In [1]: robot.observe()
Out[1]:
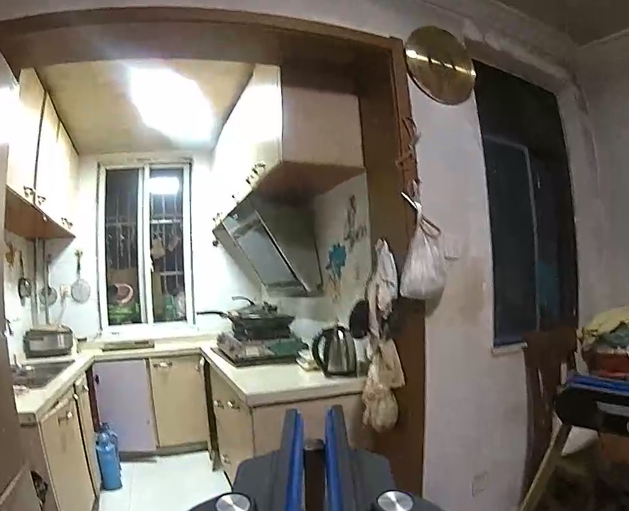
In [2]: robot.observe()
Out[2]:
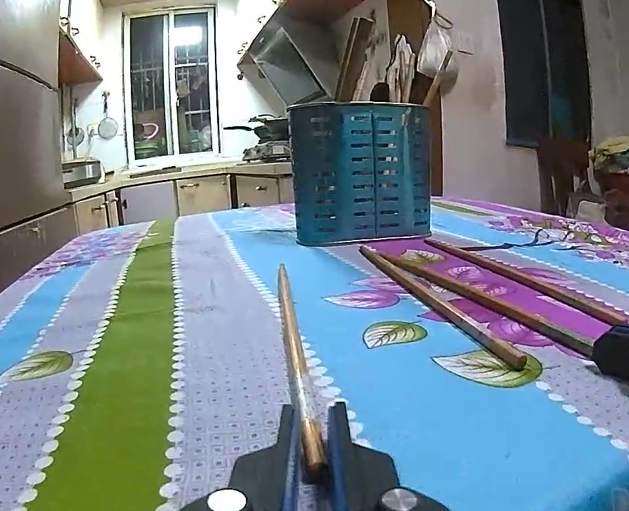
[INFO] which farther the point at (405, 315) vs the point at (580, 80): point at (580, 80)
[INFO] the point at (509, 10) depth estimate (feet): 5.3
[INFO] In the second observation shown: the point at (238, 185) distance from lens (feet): 8.7
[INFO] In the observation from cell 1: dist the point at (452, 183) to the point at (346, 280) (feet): 2.3
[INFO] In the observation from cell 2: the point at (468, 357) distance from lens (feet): 0.6
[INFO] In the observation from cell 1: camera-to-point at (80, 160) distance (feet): 9.8
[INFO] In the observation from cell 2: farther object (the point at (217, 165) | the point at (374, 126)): point at (217, 165)
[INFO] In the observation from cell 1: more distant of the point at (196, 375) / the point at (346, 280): point at (196, 375)
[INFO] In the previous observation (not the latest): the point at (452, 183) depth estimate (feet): 5.1
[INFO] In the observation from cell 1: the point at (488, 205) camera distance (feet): 5.4
